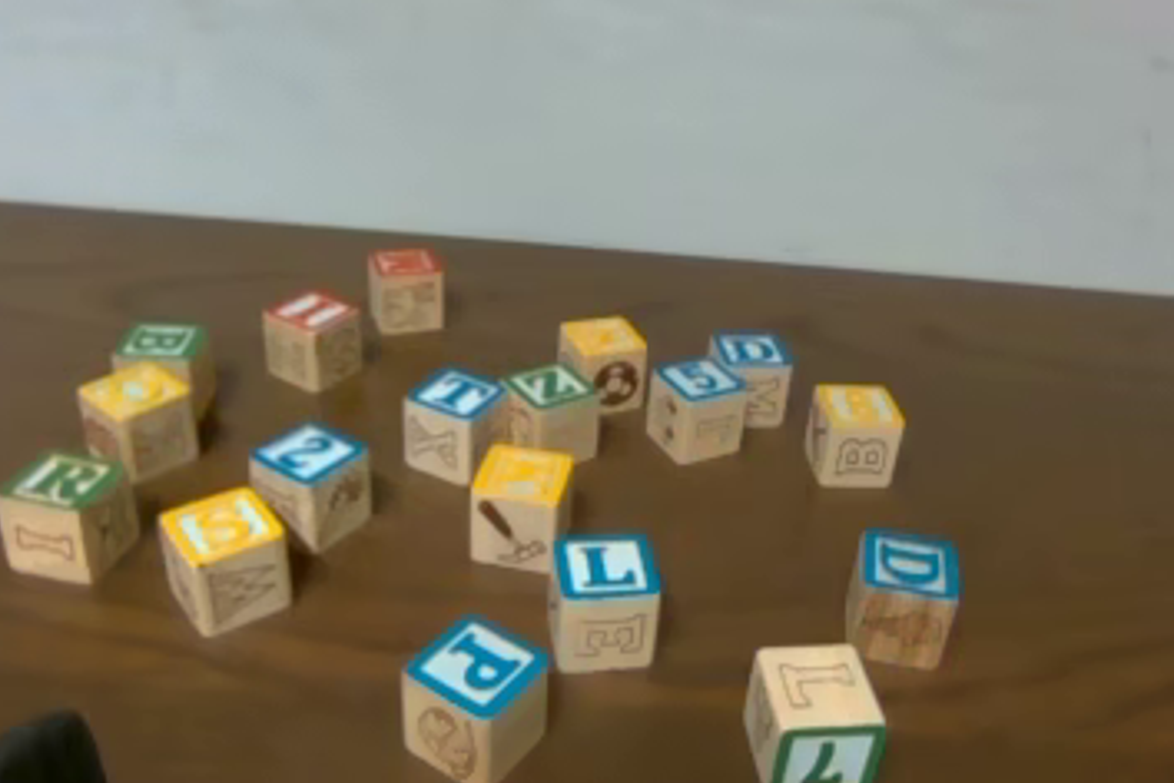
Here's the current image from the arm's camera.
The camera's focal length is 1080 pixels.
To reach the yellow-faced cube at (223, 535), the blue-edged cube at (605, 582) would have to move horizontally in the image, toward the left.
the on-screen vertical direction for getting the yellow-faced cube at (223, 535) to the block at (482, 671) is down
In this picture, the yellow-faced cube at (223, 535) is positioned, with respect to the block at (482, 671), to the left.
